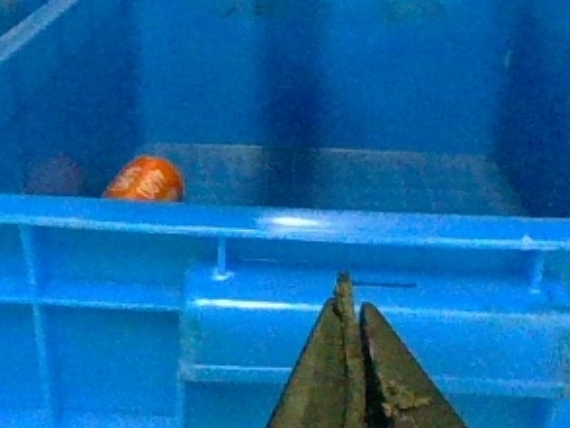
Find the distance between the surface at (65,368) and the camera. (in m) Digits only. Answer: 0.227
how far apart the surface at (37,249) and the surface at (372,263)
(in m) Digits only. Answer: 0.089
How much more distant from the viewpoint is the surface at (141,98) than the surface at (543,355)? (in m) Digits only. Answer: 0.395
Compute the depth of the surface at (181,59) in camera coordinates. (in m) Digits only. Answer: 0.596
